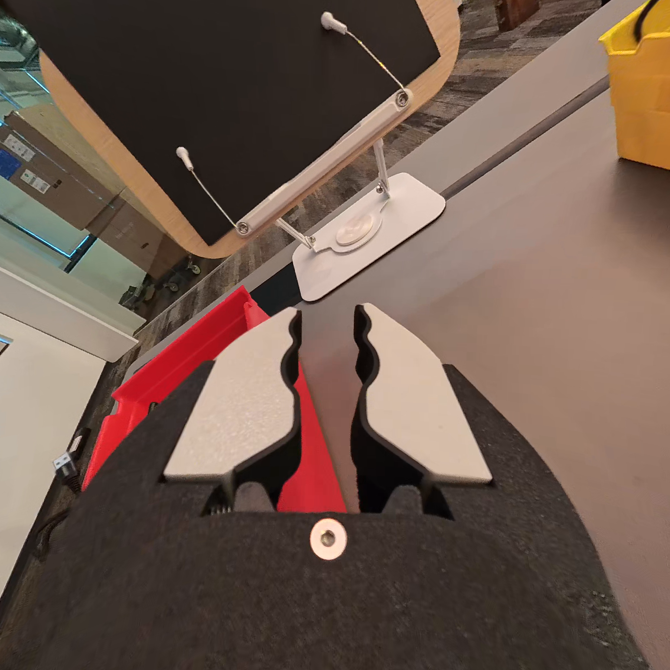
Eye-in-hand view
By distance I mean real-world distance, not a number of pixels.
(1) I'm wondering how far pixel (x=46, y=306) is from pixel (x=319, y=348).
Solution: Somewhere around 3.319 m.
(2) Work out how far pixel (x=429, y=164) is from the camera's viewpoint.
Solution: I'd say 0.444 m.
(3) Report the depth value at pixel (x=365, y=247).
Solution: 0.411 m or so.
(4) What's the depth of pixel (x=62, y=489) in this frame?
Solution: That's 2.160 m.
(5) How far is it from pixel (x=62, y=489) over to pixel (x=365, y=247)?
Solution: Around 2.941 m, point to point.
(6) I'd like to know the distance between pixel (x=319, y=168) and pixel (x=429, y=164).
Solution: About 0.244 m, straight-line.
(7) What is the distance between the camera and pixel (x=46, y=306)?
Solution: Roughly 2.552 m from the viewpoint.
